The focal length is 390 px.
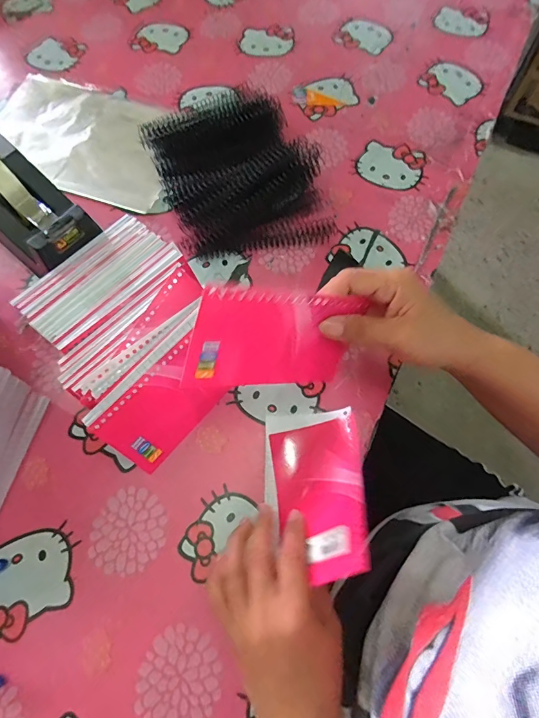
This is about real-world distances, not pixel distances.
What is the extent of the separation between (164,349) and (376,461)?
0.330 m

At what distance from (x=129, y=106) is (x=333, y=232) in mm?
328

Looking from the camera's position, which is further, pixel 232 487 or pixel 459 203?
pixel 459 203

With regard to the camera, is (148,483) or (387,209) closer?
(148,483)

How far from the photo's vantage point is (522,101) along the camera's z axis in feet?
5.001

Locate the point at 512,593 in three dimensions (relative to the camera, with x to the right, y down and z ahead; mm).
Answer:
(126, 121, 203)

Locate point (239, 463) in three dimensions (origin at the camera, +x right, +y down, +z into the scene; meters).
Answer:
(-0.027, 0.094, 0.354)

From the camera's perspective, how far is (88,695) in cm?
29.1

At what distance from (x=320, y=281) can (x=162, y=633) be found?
34.6 centimetres

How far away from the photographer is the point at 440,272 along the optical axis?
139.8 centimetres

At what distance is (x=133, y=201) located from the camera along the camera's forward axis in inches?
18.23

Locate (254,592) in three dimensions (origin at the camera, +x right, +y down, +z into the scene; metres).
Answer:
(-0.010, 0.155, 0.260)

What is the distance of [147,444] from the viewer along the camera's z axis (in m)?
0.338

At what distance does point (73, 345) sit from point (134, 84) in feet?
1.429

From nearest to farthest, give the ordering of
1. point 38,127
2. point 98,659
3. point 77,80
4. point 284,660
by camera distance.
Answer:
point 284,660 → point 98,659 → point 38,127 → point 77,80

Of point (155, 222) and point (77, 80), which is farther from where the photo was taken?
point (77, 80)

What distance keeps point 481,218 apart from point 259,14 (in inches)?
47.75

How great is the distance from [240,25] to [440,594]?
2.476 feet

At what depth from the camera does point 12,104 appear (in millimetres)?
524

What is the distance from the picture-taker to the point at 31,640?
0.303 meters

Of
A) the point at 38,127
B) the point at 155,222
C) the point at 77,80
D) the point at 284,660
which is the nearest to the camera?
the point at 284,660

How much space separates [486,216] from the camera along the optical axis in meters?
1.494

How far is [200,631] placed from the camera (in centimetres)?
30.6
